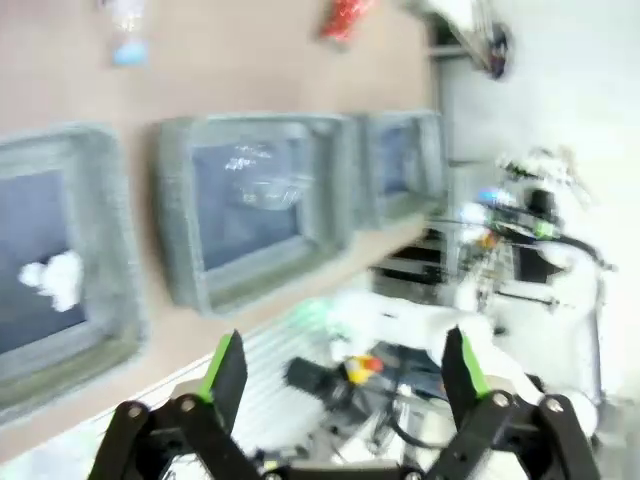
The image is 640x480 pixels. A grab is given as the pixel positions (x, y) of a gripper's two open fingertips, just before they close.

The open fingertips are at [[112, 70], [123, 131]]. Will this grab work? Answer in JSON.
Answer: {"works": false, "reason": "finger_hits_object"}

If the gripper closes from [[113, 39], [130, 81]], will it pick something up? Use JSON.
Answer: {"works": true}

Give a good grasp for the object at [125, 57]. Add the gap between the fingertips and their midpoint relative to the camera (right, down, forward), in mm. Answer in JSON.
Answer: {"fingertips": [[110, 45], [135, 75]], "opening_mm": 46, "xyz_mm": [-211, -194, 305]}

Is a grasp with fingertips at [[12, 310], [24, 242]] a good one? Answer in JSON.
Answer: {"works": false, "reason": "slips"}

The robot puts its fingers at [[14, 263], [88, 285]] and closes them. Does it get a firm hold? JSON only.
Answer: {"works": false, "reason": "blocked"}

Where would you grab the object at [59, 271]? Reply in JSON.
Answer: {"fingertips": [[45, 309], [60, 243]]}

